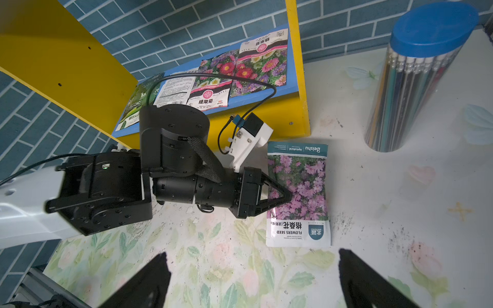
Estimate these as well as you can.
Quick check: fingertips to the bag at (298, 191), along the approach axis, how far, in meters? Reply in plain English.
Projected onto the approach axis, the distance from the fingertips to the bag at (298, 191) comes to 0.188 metres.
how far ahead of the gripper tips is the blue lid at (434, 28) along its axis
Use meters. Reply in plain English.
Ignoring sideways offset, the blue lid at (434, 28) is ahead of the fingertips along the gripper's axis by 0.163 metres.
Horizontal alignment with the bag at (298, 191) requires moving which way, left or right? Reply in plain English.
The side of the gripper that the bag at (298, 191) is on is the right.
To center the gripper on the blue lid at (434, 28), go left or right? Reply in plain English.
In this image, the blue lid at (434, 28) sits on the gripper's right.
